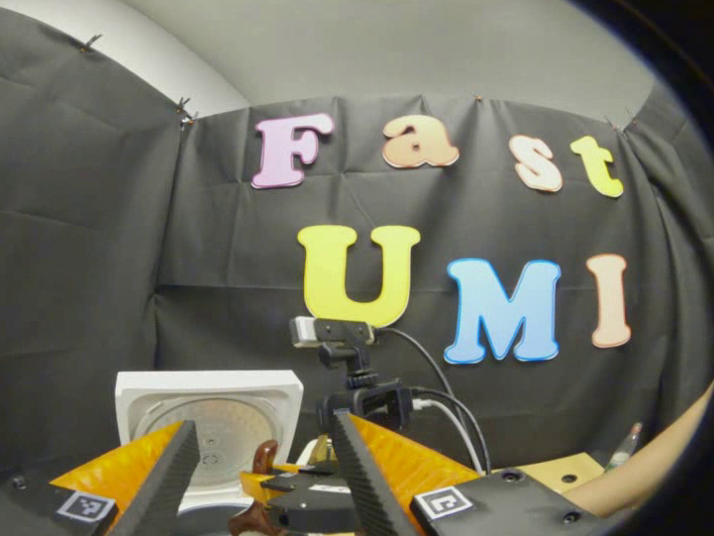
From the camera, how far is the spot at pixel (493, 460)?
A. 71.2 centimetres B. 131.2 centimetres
A.
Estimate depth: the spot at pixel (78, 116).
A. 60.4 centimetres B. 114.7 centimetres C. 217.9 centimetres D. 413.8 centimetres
A.
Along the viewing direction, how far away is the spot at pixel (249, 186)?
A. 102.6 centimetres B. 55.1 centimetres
A.
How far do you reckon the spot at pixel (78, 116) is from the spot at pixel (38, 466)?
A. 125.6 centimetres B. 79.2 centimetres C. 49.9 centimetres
A.
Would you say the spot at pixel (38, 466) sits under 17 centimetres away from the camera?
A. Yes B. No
B.
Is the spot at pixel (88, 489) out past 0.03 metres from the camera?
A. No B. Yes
B.
